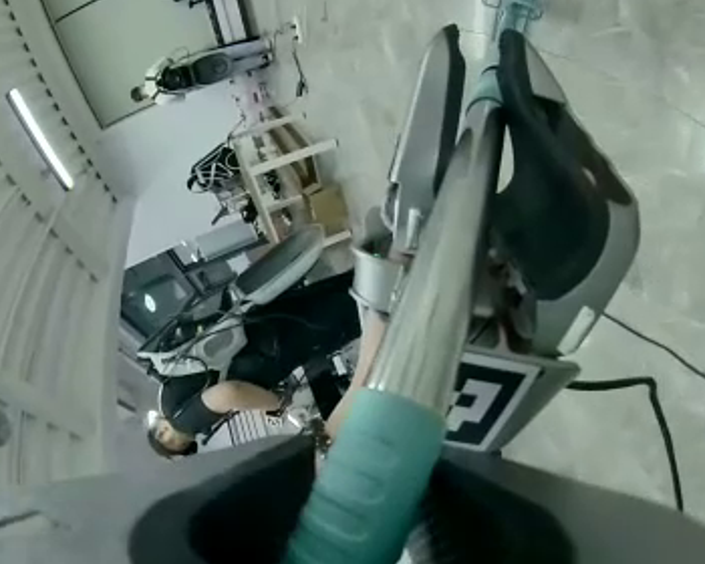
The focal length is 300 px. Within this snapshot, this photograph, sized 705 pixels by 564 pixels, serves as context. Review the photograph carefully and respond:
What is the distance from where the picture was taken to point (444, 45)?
0.360 ft

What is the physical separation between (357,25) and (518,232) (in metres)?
1.581

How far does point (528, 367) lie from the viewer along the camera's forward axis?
10.2 centimetres

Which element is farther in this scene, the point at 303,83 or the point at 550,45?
the point at 303,83

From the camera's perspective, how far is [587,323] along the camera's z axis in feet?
0.312

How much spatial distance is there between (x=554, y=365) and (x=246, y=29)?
4.762 metres

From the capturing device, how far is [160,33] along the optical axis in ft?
9.344

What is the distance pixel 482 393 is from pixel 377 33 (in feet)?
4.808

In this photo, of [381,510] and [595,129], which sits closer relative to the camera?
[381,510]

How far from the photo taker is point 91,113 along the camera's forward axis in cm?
304.4

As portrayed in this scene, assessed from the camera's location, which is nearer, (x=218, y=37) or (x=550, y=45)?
(x=550, y=45)

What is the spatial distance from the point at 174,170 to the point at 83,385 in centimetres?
319.1

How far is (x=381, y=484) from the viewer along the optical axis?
7.4 centimetres

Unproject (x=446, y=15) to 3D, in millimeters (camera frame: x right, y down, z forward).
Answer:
(279, -806, 725)

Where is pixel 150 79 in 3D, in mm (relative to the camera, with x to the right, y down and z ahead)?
(-2027, -2037, 2403)

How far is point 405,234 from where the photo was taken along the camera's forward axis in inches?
5.87

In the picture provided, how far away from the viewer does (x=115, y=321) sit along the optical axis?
2.827 metres

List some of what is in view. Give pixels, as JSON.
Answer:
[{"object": "ribbed teal grip", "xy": [365, 450]}]
